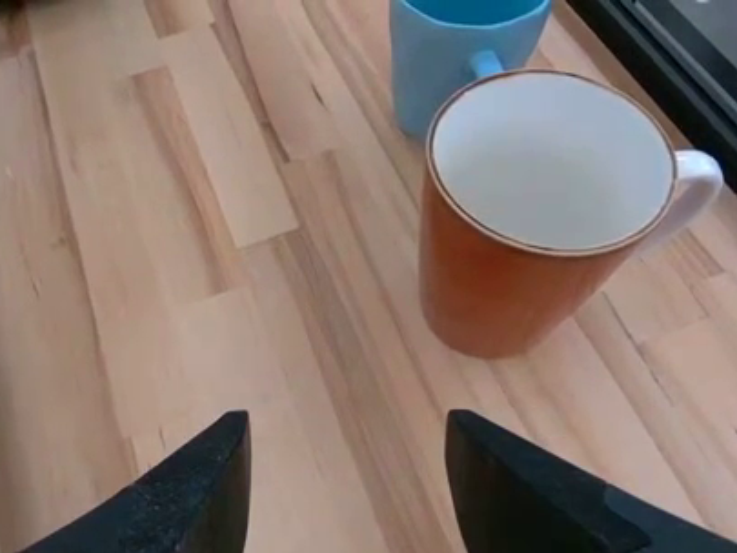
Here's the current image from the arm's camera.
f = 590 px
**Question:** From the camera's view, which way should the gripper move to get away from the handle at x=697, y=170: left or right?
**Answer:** left

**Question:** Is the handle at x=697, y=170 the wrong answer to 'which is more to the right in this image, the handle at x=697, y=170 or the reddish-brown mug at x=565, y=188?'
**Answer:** no

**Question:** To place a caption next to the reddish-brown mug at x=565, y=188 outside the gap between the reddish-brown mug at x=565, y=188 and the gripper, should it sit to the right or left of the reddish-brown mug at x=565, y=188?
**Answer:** right

